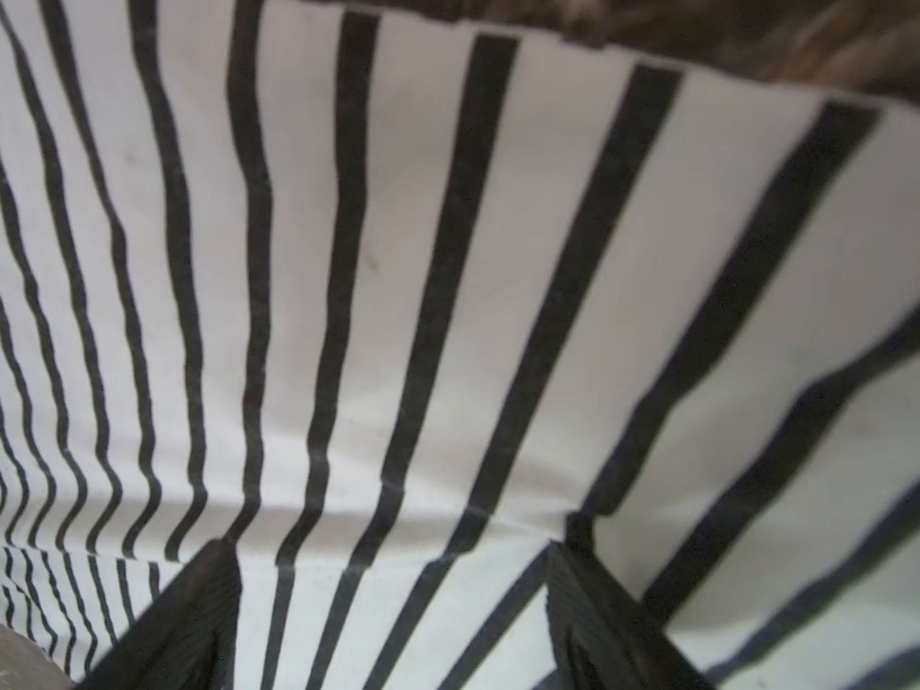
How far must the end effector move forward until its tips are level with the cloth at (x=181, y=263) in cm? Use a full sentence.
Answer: Along the gripper's pointing direction, the cloth at (x=181, y=263) lies ahead of the fingertips by 3.1 centimeters.
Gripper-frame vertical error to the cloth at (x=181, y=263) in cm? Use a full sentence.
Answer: In the tool frame, the up-or-down offset from the tool line to the cloth at (x=181, y=263) is 4.8 centimeters up.
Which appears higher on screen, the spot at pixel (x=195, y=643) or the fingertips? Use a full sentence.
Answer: The fingertips are higher in the shot.
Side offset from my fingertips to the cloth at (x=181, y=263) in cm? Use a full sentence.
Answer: To line the gripper up with the cloth at (x=181, y=263), it needs to move 4.7 centimeters left.
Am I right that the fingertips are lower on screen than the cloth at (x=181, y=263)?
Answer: Yes.
